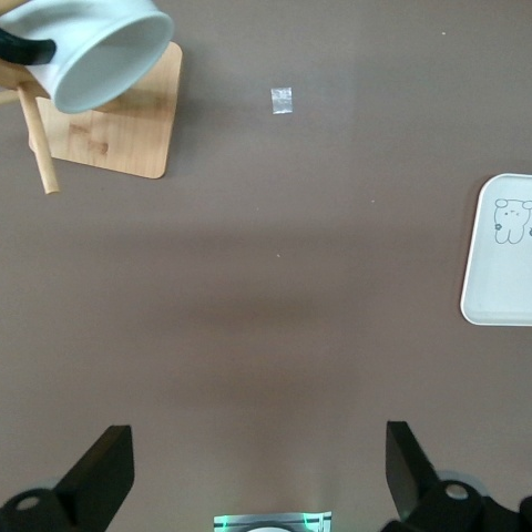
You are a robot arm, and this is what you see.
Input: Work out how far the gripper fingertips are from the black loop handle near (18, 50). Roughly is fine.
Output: approximately 9 inches
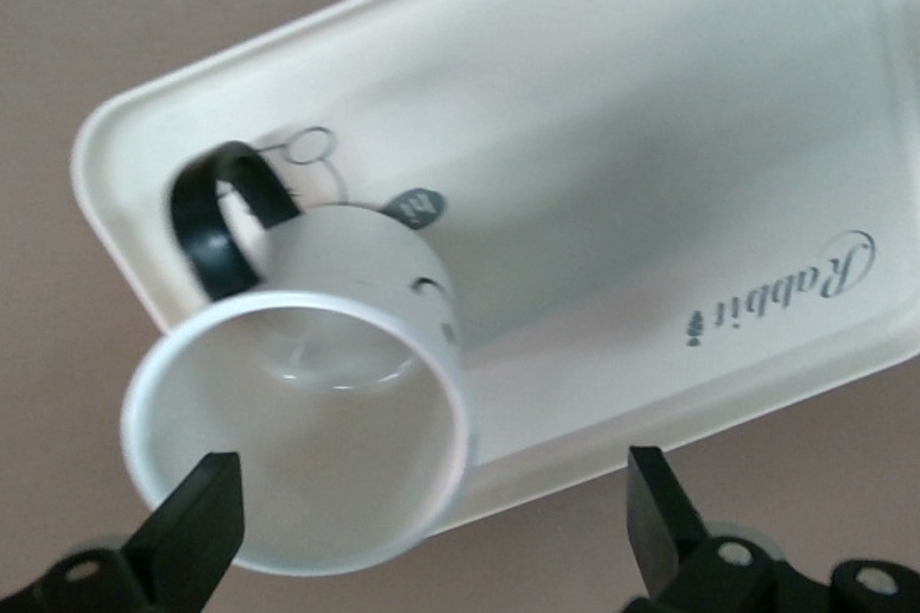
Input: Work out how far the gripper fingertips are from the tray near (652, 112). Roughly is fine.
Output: approximately 6 inches
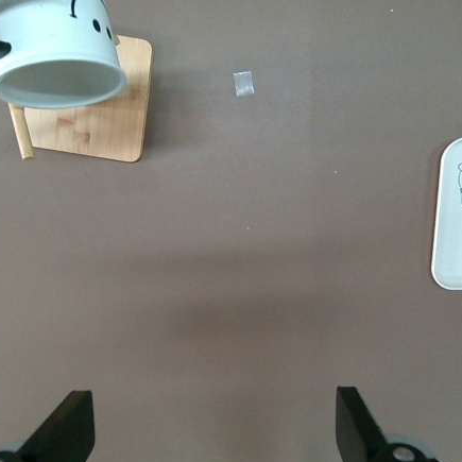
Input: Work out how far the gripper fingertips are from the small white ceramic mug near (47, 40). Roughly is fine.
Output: approximately 10 inches
